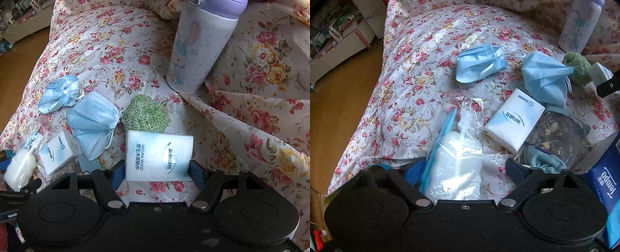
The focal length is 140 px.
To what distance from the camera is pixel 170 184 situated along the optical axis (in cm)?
20.3

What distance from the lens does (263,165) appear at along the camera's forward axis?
9.5 centimetres

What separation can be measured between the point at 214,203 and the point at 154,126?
0.130 m

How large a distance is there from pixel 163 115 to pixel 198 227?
155 millimetres

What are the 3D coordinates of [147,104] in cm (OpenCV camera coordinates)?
(-1.5, -3.0, 18.5)

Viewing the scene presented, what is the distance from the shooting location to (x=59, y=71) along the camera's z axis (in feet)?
0.875

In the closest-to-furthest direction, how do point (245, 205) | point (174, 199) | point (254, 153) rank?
point (245, 205) < point (254, 153) < point (174, 199)

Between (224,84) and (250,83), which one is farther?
(224,84)

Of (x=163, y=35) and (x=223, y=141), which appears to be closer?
(x=223, y=141)

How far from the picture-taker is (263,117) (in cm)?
10.8

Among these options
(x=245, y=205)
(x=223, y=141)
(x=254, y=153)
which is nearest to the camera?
(x=245, y=205)

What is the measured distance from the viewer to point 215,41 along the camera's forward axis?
0.127 metres

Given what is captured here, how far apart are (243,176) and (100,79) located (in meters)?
0.275

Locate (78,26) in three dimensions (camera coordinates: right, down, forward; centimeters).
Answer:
(-24.4, -30.7, 30.9)

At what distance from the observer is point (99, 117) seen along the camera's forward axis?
7.13 inches

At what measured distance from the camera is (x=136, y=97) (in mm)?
192

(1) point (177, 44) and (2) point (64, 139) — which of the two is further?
(2) point (64, 139)

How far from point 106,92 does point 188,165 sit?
0.639 ft

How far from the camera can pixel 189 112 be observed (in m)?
0.222

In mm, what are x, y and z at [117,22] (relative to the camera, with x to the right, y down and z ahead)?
(-110, -282, 302)

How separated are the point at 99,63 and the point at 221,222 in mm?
317

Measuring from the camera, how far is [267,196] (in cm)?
5.1

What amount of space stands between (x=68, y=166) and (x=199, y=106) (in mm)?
214
